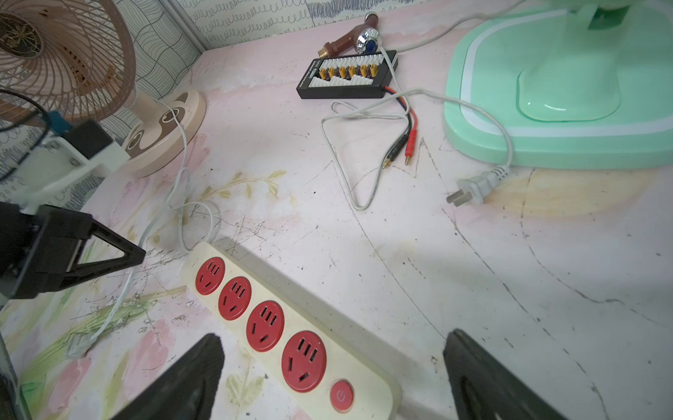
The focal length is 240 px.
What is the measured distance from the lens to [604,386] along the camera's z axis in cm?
14.6

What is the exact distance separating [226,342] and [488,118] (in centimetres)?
32.9

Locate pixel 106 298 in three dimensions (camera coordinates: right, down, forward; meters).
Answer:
(-0.333, 0.120, 0.340)

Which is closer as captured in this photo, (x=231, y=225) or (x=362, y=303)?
(x=362, y=303)

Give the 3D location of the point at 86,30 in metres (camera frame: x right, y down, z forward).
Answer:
(-0.362, -0.242, 0.333)

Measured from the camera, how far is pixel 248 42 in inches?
23.09

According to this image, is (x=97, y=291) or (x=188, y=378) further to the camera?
(x=97, y=291)

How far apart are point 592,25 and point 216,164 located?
0.44m

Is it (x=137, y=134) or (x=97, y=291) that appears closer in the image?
(x=97, y=291)

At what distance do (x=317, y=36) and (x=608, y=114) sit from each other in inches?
17.71

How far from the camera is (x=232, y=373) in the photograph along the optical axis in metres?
0.23

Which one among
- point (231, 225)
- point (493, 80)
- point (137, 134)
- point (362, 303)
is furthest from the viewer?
point (137, 134)

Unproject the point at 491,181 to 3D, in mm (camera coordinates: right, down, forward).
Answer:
(128, -23, 203)

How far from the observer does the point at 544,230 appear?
0.19 metres

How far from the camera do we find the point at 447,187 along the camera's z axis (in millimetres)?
236

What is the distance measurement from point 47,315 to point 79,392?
189mm

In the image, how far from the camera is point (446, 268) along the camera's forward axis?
20.4cm

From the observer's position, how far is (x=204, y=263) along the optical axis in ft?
0.86

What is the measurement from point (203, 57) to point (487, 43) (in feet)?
2.29

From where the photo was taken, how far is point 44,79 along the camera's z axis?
1.093 feet

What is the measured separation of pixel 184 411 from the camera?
7.6 centimetres

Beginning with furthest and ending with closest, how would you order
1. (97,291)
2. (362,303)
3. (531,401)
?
1. (97,291)
2. (362,303)
3. (531,401)

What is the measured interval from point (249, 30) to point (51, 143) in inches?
21.28
